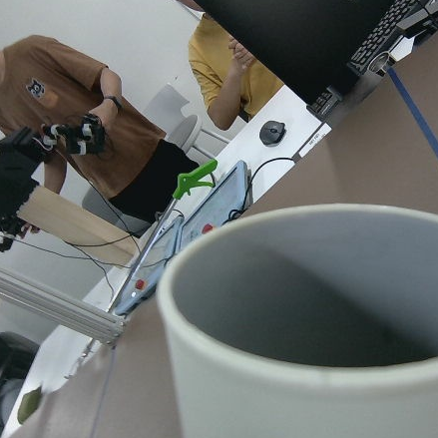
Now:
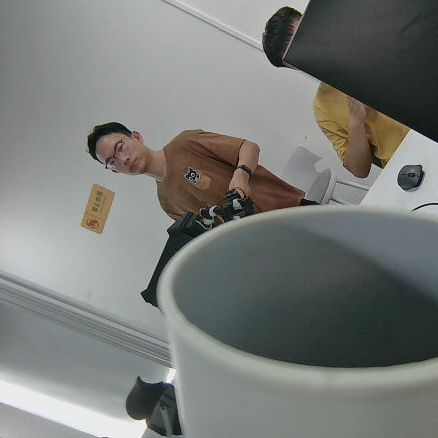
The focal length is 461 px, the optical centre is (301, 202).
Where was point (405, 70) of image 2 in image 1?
[283, 19]
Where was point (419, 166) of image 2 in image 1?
[282, 124]
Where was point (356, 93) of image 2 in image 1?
[232, 29]
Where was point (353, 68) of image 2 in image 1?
[233, 2]
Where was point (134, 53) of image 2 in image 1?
out of view
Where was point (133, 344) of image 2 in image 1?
out of view
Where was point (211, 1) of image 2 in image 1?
out of view
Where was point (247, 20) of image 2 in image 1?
out of view
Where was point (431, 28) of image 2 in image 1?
out of view
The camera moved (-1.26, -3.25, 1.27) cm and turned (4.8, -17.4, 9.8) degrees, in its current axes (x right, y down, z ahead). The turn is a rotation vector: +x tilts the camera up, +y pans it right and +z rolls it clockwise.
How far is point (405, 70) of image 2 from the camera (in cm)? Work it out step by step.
Match in image 1: (283, 19)
Lens distortion: small
Without the rotation = (283, 19) rotated by (-4.8, 17.4, -9.8) degrees = (396, 52)
Shift in y = 52 − 70 = -18 px
Pixels from centre = 52 − 202 = -150 px
Depth = (focal length × move down − pixels from centre × move ahead) / shift = (461 × (-3.25) − (-150) × 1.27) / (-18) = (-1498.25 − (-190.5)) / (-18) = -1307.75 / (-18) = 72.7 cm
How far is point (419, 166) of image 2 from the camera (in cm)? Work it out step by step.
Match in image 1: (282, 124)
Lens distortion: small
Without the rotation = (282, 124) rotated by (-4.8, 17.4, -9.8) degrees = (413, 154)
Shift in y = 154 − 166 = -12 px
Pixels from centre = 154 − 202 = -48 px
Depth = (focal length × move down − pixels from centre × move ahead) / shift = (461 × (-3.25) − (-48) × 1.27) / (-12) = (-1498.25 − (-60.96)) / (-12) = -1437.29 / (-12) = 119.8 cm
